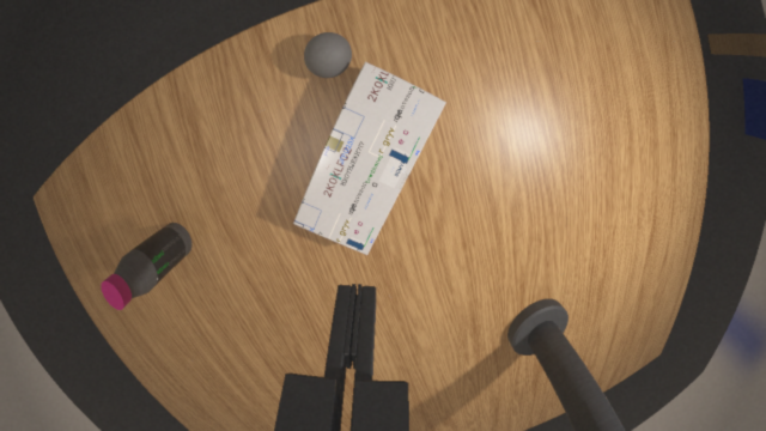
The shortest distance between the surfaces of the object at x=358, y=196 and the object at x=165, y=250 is 14.4 cm.
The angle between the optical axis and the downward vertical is 20 deg.
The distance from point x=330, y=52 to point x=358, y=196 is 11.7 cm.
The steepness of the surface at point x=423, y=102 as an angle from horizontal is 0 deg.
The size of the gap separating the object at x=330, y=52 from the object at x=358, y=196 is 1.3 cm.
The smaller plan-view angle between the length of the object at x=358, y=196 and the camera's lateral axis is 64 deg.
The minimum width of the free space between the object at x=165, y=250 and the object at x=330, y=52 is 21.9 cm.
